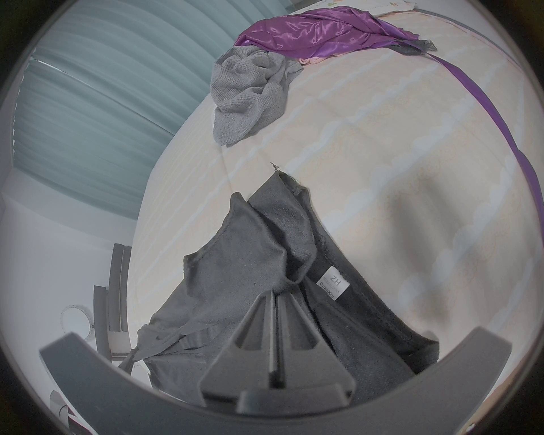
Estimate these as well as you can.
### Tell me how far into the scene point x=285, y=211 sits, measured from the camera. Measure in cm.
13.4

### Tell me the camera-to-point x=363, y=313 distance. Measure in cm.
8.0

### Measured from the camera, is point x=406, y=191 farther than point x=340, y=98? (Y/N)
N

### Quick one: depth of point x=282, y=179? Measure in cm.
15.2

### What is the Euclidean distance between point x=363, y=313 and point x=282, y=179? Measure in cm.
13.8

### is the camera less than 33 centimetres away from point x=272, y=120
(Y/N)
Y

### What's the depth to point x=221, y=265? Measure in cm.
16.8

